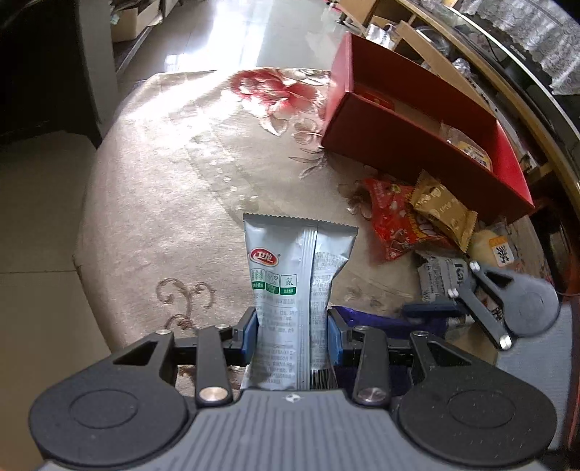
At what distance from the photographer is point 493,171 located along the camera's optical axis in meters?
0.312

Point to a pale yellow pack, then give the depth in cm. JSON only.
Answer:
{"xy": [491, 246], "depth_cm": 21.6}

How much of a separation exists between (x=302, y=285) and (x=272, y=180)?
0.359 ft

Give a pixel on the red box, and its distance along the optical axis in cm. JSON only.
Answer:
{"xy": [410, 145], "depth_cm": 21.6}

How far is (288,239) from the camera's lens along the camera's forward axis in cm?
14.7

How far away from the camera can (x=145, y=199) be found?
177 mm

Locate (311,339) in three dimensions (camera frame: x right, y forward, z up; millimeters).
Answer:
(9, 128, -43)

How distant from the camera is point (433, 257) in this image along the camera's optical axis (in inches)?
8.57

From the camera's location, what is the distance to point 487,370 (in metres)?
0.059

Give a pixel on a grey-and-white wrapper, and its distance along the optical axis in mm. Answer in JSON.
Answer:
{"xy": [438, 275], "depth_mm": 213}

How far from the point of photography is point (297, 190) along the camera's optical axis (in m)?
0.218

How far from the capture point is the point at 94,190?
0.556 feet

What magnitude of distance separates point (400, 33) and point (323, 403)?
1056 millimetres

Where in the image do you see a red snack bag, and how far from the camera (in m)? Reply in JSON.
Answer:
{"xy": [395, 220], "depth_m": 0.215}

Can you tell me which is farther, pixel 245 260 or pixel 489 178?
pixel 489 178

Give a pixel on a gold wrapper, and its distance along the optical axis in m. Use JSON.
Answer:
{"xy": [442, 210], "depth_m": 0.219}

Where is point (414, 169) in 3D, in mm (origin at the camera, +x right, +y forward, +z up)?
(122, 242, 83)

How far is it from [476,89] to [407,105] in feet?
1.272

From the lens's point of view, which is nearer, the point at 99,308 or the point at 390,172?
the point at 99,308

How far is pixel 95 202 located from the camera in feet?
0.545

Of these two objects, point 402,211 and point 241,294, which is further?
point 402,211

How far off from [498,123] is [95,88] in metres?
0.664

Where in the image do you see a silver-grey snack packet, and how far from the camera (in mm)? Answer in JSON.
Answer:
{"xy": [295, 286], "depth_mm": 138}
